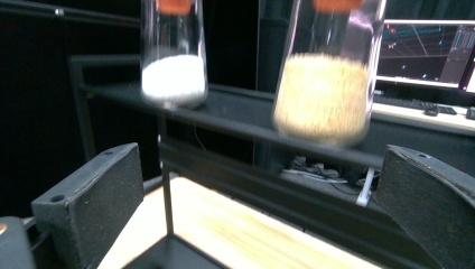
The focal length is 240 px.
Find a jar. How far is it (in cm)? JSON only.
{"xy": [174, 54], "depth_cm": 19.9}
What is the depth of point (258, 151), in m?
1.97
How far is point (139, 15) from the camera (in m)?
1.07
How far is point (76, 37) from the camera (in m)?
0.89
